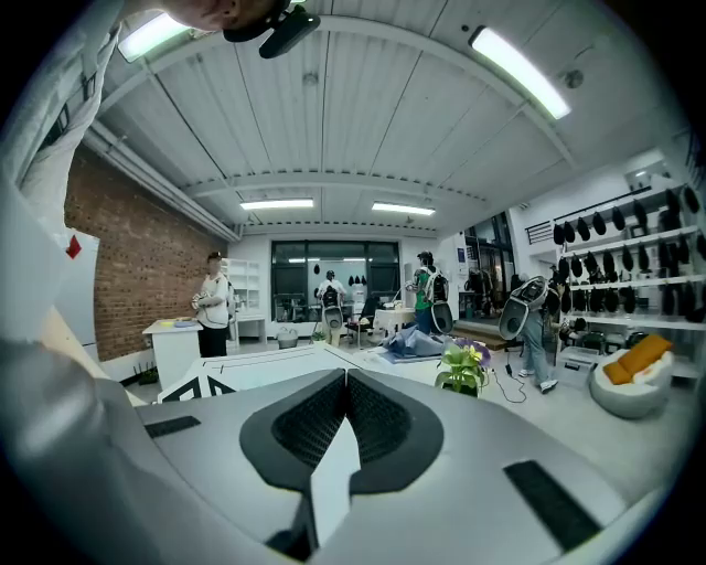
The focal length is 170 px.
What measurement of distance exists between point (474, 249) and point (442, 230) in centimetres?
152.4

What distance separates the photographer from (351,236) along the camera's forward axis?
4.169 metres

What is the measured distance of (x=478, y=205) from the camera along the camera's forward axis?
8.837 feet

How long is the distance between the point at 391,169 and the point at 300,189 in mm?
1524

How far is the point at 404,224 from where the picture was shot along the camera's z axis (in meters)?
4.162

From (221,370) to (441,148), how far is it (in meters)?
2.902

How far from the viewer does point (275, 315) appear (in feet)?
12.967

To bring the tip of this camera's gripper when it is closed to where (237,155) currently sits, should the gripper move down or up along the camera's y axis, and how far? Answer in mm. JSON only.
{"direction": "up", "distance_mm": 1783}

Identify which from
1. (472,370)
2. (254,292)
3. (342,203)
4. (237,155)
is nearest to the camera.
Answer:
(472,370)

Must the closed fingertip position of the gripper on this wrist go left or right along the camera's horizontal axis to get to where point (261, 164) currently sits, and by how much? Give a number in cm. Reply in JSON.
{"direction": "left", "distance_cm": 122.5}

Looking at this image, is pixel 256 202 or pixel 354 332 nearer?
pixel 256 202

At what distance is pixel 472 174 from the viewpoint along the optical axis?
2.006 metres

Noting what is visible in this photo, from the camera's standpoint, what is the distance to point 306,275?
4.130 m

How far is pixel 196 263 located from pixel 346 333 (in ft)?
11.301

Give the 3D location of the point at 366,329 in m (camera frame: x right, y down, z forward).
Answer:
(0.342, 0.856, 3.218)

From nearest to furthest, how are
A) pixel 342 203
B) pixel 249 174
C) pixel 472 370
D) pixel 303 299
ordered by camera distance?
pixel 472 370 → pixel 249 174 → pixel 342 203 → pixel 303 299

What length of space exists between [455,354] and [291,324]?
3.936 m

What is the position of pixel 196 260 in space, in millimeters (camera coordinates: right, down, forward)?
(-2916, -484, 2501)

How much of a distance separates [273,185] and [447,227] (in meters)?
4.307

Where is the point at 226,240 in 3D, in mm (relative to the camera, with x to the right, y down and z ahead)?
(-2948, -1112, 3390)

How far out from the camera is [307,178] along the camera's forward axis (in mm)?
2143

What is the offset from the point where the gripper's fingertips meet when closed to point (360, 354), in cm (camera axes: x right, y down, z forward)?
(7.5, 38.4, 90.6)

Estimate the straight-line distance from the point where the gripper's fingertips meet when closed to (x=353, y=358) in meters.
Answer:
0.574

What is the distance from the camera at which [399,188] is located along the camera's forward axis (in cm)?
238.6

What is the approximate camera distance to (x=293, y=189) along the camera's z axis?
8.358 feet

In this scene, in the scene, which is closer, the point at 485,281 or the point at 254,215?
the point at 254,215

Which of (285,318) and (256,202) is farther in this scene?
(285,318)
